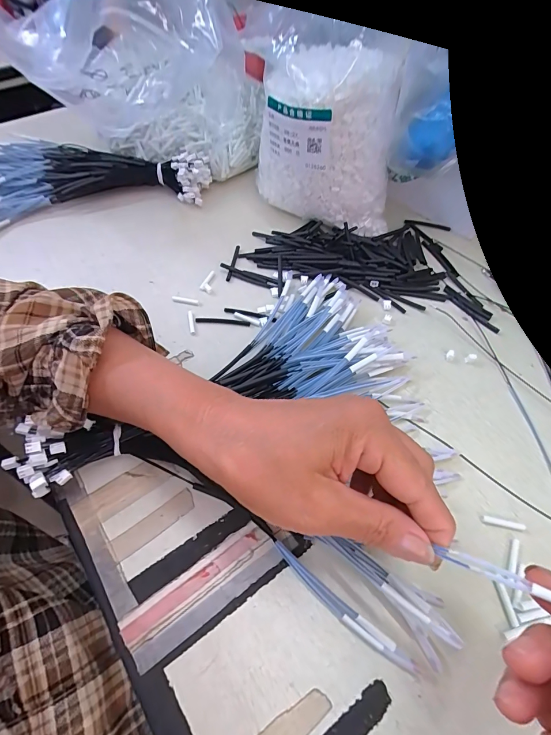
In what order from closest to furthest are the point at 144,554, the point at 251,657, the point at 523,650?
1. the point at 523,650
2. the point at 251,657
3. the point at 144,554

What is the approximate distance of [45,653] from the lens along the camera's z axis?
184 millimetres

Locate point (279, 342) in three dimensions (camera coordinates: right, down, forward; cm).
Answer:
(0.3, -2.0, 29.0)

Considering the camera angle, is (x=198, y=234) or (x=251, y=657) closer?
(x=251, y=657)

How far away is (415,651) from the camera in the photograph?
0.646ft

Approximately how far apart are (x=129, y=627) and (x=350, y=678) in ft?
0.405

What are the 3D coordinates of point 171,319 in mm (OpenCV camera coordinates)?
(-94, -43, 323)

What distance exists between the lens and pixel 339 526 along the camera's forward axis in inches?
5.97

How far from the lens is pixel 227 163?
1.424 ft

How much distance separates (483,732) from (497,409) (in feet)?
0.640

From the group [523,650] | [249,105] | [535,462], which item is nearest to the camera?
[523,650]

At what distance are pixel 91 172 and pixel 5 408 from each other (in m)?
0.317

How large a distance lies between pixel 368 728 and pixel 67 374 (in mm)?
242

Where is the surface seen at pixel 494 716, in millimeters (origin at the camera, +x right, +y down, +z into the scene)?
(114, 181, 186)

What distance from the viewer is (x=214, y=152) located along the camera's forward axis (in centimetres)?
42.1

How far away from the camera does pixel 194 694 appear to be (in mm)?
187

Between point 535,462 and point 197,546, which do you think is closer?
point 197,546

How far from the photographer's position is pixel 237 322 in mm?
323

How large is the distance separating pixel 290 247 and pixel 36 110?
52.2 centimetres

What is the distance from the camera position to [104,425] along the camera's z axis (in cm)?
24.4

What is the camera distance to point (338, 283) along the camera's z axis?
34.1cm

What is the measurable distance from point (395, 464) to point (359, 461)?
16 mm

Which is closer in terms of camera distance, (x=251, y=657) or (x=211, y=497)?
(x=251, y=657)
